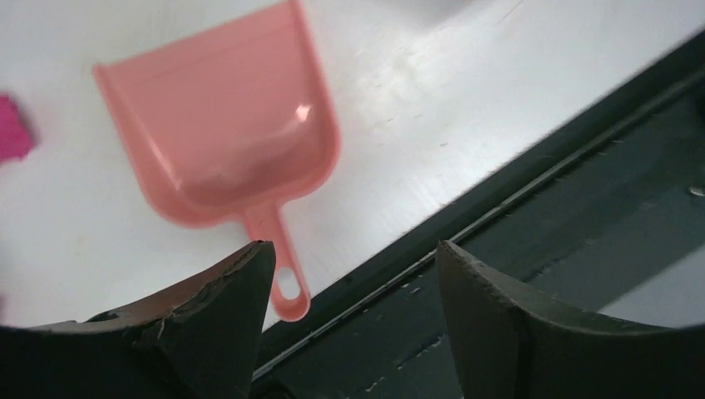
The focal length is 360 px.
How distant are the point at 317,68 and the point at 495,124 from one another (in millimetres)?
137

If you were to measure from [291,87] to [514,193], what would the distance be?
190mm

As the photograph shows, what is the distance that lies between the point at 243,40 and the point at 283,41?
27 millimetres

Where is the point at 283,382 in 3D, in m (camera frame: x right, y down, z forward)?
(-0.065, 0.159, 0.317)

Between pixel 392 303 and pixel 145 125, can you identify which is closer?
pixel 145 125

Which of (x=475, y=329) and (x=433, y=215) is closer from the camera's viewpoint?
(x=475, y=329)

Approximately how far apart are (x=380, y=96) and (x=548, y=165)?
0.474 ft

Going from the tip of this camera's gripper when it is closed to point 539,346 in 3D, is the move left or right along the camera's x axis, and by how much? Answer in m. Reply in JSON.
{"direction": "right", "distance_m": 0.033}

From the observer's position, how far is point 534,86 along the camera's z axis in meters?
0.264

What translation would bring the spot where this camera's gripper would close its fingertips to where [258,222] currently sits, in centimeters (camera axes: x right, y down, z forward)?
(-6.5, -0.5, 9.6)

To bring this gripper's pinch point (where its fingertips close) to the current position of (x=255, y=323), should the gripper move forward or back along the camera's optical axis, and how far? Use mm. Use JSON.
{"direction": "back", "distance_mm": 27}

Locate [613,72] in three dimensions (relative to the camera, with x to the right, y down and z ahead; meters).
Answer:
(0.191, -0.097, 0.265)

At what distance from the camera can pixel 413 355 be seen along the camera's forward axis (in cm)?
31.7

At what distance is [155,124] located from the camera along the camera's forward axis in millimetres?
253

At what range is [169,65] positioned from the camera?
0.244 m

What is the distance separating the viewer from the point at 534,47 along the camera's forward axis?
0.843 ft

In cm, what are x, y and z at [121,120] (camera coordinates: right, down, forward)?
(-16.5, -5.8, 25.1)

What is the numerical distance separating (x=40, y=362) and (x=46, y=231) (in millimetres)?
297

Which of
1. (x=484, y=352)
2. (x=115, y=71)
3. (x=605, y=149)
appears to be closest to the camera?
(x=484, y=352)

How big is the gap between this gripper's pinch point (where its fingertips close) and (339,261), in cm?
14.3

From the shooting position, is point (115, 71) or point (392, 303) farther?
point (392, 303)

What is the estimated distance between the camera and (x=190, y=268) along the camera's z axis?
0.924 feet

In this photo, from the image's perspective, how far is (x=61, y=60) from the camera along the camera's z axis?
239 mm

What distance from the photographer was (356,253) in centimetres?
28.8

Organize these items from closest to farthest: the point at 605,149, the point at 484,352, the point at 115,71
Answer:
the point at 484,352
the point at 115,71
the point at 605,149

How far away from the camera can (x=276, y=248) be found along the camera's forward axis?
0.247m

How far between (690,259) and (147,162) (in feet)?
1.482
